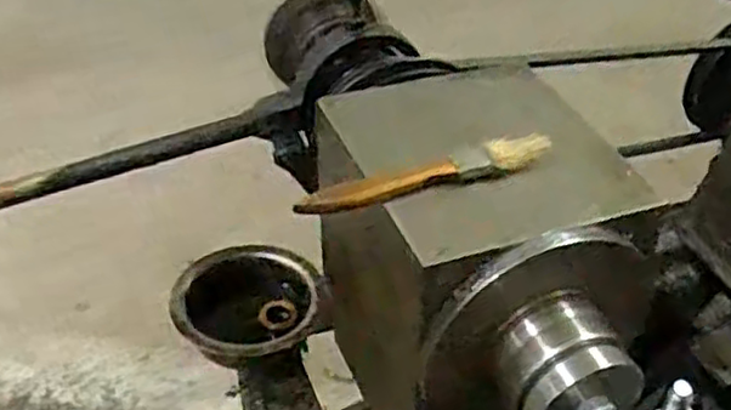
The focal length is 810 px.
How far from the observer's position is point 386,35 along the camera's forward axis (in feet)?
2.132

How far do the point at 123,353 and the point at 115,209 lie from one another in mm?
322

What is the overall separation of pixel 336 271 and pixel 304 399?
16.3 centimetres

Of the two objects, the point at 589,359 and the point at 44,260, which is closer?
the point at 589,359

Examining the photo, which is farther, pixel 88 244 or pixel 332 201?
pixel 88 244

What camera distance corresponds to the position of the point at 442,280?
1.387 feet

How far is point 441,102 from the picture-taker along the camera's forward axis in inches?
21.86

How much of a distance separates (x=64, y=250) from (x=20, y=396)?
13.36 inches

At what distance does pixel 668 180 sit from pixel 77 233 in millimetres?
1387

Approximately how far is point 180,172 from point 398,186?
138.4cm

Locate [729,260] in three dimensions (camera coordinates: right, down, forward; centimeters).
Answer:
(28.7, 4.3, 62.3)

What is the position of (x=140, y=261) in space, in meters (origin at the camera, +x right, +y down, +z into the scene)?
(-0.498, 0.128, 1.845)

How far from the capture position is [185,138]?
64.4cm

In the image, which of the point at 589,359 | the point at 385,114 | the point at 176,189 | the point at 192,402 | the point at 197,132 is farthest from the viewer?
the point at 176,189

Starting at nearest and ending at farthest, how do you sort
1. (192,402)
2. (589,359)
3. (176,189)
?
1. (589,359)
2. (192,402)
3. (176,189)

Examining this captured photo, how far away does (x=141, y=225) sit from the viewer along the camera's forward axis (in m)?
1.828

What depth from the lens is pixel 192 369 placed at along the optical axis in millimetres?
1620

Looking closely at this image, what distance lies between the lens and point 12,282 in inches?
71.49

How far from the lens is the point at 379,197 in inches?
17.64

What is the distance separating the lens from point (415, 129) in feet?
1.840

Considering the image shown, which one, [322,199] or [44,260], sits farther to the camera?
[44,260]

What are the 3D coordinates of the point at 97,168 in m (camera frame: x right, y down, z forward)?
(-0.201, -0.027, 0.633)

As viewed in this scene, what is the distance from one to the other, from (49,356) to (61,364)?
0.093 ft
